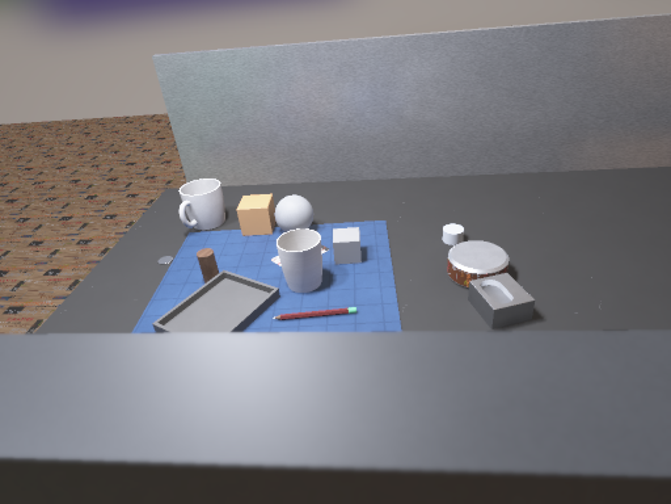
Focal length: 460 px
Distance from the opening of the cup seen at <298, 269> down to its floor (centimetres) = 7.2
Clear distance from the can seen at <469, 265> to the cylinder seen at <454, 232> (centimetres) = 4.2
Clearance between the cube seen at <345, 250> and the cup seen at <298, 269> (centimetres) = 3.1
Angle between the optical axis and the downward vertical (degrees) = 58
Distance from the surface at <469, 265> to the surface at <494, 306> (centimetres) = 8.8
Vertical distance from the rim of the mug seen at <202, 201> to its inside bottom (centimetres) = 7.1
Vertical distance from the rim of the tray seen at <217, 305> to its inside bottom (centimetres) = 1.1
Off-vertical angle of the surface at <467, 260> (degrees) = 88
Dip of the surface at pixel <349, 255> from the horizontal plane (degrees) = 90
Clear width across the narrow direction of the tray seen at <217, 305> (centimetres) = 10.0
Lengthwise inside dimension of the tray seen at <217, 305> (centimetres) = 13.0
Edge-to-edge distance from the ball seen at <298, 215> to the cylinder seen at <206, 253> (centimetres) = 13.8
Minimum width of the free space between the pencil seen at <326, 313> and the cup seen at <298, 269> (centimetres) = 5.0
